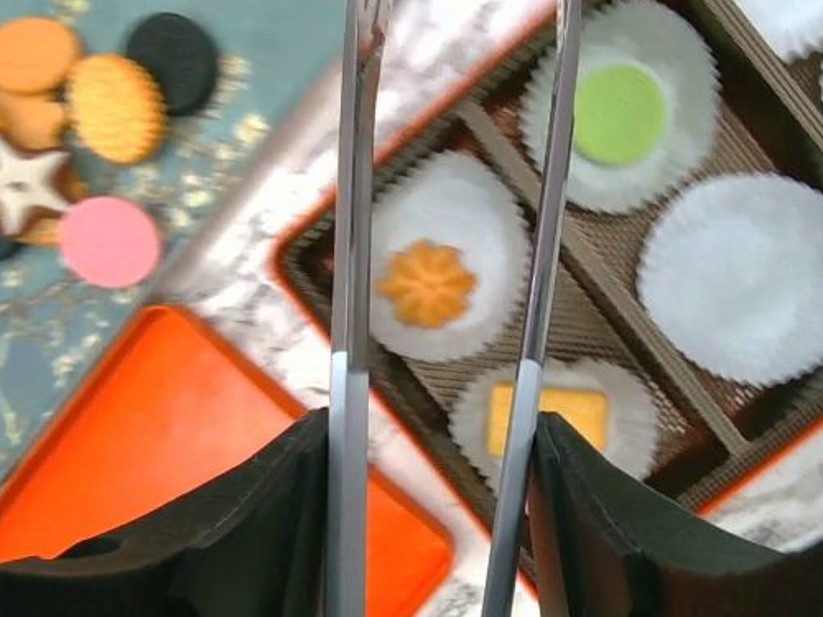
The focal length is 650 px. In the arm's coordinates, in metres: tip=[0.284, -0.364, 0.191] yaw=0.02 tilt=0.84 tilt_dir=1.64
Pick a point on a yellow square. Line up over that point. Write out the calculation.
Yellow square: pixel (585, 408)
Spot straight below the gripper: (470, 370)
Offset right in the picture ~ 0.054 m
Offset up in the picture ~ -0.017 m
Picture right, in the arm's axes = (cos(yaw), sin(yaw)) = (cos(0.02), sin(0.02)) = (1.000, 0.020)
Picture up, in the arm's axes = (-sin(yaw), cos(yaw)) = (-0.020, 1.000)
Move = offset right * picture right + offset up * picture up = 0.054 * (1.000, 0.020) + (-0.017) * (-0.020, 1.000) = (0.054, -0.016) m
Goal = tip + move = (0.284, -0.364) + (0.054, -0.016) = (0.338, -0.380) m
Distance to move = sqrt(0.054**2 + (-0.016)**2) = 0.056 m
Lined up already (within 0.02 m)? 0.056 >= 0.02, so no
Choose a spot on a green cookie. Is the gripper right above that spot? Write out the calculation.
Green cookie: pixel (621, 106)
Spot straight below the gripper: (470, 370)
Offset right in the picture ~ 0.069 m
Offset up in the picture ~ 0.123 m
Picture right, in the arm's axes = (cos(yaw), sin(yaw)) = (cos(0.02), sin(0.02)) = (1.000, 0.020)
Picture up, in the arm's axes = (-sin(yaw), cos(yaw)) = (-0.020, 1.000)
Move = offset right * picture right + offset up * picture up = 0.069 * (1.000, 0.020) + 0.123 * (-0.020, 1.000) = (0.067, 0.124) m
Goal = tip + move = (0.284, -0.364) + (0.067, 0.124) = (0.351, -0.240) m
Distance to move = sqrt(0.067**2 + 0.124**2) = 0.141 m
Lined up (within 0.02 m)? 0.141 >= 0.02, so no
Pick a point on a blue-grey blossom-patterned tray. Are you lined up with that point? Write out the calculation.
Blue-grey blossom-patterned tray: pixel (22, 328)
Spot straight below the gripper: (470, 370)
Offset right in the picture ~ -0.235 m
Offset up in the picture ~ 0.022 m
Picture right, in the arm's axes = (cos(yaw), sin(yaw)) = (cos(0.02), sin(0.02)) = (1.000, 0.020)
Picture up, in the arm's axes = (-sin(yaw), cos(yaw)) = (-0.020, 1.000)
Move = offset right * picture right + offset up * picture up = -0.235 * (1.000, 0.020) + 0.022 * (-0.020, 1.000) = (-0.235, 0.017) m
Goal = tip + move = (0.284, -0.364) + (-0.235, 0.017) = (0.049, -0.347) m
Distance to move = sqrt((-0.235)**2 + 0.017**2) = 0.236 m
Lined up (within 0.02 m)? 0.236 >= 0.02, so no
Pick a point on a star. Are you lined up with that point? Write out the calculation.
Star: pixel (15, 180)
Spot straight below the gripper: (470, 370)
Offset right in the picture ~ -0.206 m
Offset up in the picture ~ 0.089 m
Picture right, in the arm's axes = (cos(yaw), sin(yaw)) = (cos(0.02), sin(0.02)) = (1.000, 0.020)
Picture up, in the arm's axes = (-sin(yaw), cos(yaw)) = (-0.020, 1.000)
Move = offset right * picture right + offset up * picture up = -0.206 * (1.000, 0.020) + 0.089 * (-0.020, 1.000) = (-0.208, 0.085) m
Goal = tip + move = (0.284, -0.364) + (-0.208, 0.085) = (0.076, -0.279) m
Distance to move = sqrt((-0.208)**2 + 0.085**2) = 0.225 m
Lined up (within 0.02 m)? 0.225 >= 0.02, so no
